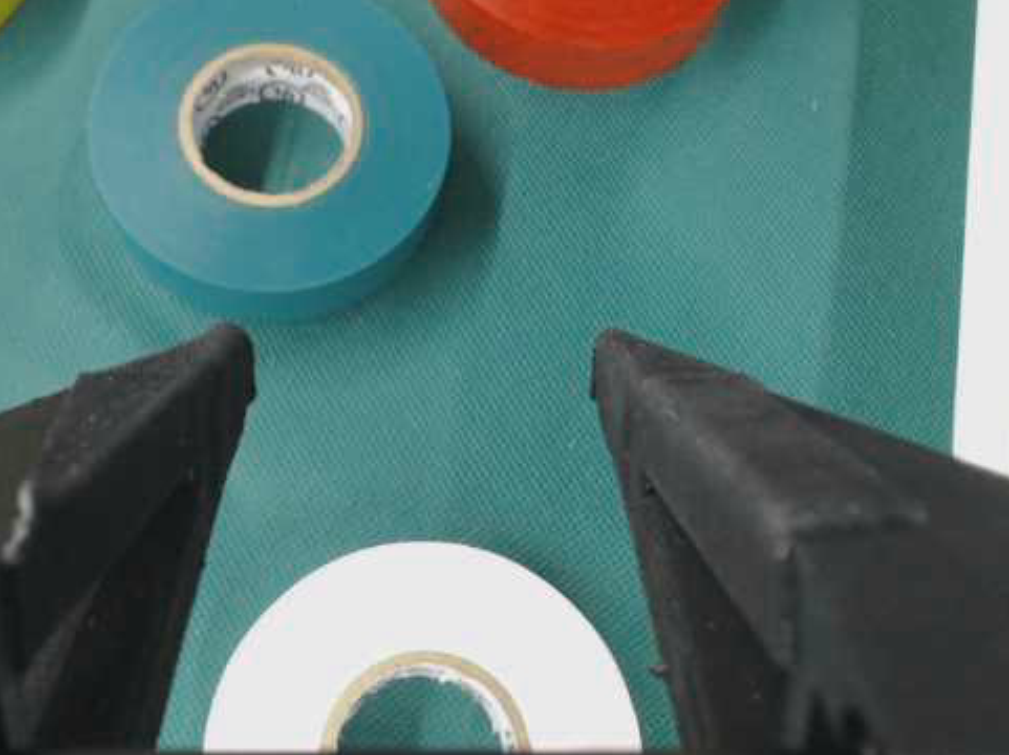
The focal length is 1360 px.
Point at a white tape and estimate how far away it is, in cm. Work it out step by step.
Pixel: (422, 642)
Endpoints: (237, 647), (604, 645)
Size in pixels = √((604 - 237)² + (647 - 645)²) = 367 px
Physical size ≈ 6.4 cm
Depth = focal length · physical size / size in pixels = 1360 · 6.4 / 367 = 23.7 cm
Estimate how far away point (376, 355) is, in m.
0.275
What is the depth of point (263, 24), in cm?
27.9
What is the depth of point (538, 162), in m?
0.294
